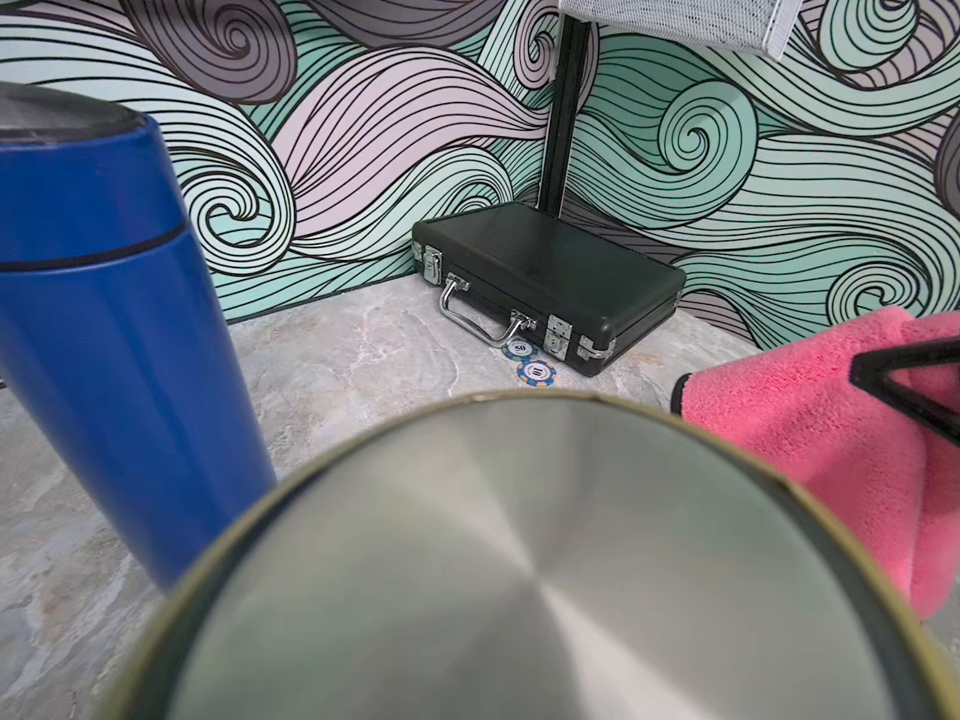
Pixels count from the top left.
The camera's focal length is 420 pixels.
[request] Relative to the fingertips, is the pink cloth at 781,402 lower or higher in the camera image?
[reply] higher
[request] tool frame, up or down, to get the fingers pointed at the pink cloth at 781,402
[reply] down
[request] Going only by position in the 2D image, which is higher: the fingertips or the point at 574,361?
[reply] the point at 574,361
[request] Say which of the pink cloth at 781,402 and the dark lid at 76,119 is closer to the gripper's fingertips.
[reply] dark lid
